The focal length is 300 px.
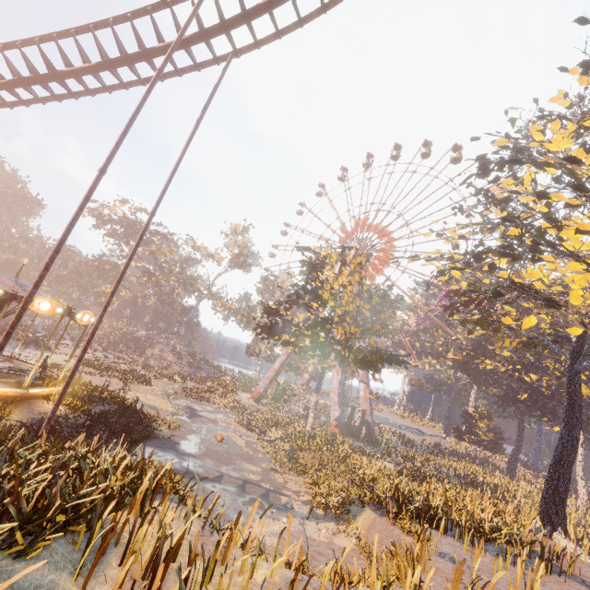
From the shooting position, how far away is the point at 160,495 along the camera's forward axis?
8180mm

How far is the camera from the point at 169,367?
4781 centimetres

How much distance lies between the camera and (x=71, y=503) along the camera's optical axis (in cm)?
542

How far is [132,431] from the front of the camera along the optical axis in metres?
15.7

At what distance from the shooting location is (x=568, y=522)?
26297mm

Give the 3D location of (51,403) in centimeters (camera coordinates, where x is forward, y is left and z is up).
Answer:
(1312, 1084, -482)

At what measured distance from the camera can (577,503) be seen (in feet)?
123

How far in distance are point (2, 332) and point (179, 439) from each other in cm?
2289

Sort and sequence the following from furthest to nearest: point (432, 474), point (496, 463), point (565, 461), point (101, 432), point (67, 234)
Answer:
point (496, 463) > point (432, 474) > point (565, 461) > point (101, 432) > point (67, 234)

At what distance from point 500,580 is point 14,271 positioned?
84.4 m

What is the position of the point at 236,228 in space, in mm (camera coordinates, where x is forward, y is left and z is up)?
(70812, 14052, 16043)

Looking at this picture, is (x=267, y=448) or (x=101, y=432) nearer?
(x=101, y=432)

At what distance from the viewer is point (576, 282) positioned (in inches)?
631

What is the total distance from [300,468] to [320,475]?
1.34m

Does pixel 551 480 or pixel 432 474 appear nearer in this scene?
pixel 551 480

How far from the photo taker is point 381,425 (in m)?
53.0

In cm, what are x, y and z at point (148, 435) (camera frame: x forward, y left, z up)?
(1678, 831, -800)

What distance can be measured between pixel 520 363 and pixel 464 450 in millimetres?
20519

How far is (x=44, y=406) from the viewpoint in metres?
12.6

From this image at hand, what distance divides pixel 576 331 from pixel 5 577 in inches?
982

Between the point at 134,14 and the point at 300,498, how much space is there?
22.9m

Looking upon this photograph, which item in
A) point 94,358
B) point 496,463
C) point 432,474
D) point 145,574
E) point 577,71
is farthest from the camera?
point 496,463

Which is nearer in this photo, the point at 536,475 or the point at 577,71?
the point at 577,71
